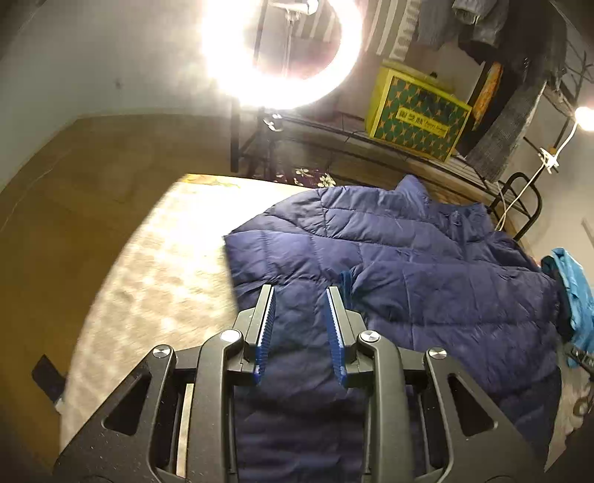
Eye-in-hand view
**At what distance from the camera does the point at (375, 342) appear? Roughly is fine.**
0.07 meters.

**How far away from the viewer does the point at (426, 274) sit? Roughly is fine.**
0.25 meters.

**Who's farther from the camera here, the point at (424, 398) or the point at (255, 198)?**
The point at (255, 198).

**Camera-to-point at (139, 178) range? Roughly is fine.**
0.78 meters.

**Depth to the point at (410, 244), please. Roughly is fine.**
0.28 meters.

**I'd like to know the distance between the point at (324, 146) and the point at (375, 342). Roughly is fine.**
1.07 meters.

